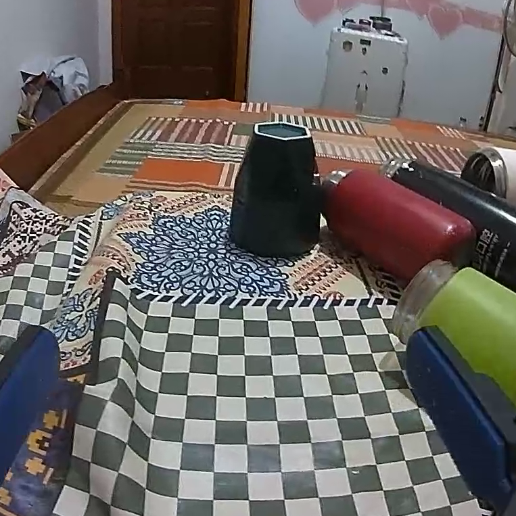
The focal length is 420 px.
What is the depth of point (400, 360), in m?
0.217
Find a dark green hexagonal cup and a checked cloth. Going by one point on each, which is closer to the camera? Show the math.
Dark green hexagonal cup: pixel (277, 188), depth ~ 29.6 cm
Checked cloth: pixel (253, 425), depth ~ 18.0 cm
Compare the depths: 18.0 < 29.6
Closer: checked cloth
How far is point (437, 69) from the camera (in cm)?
200.9
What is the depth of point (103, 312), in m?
0.221
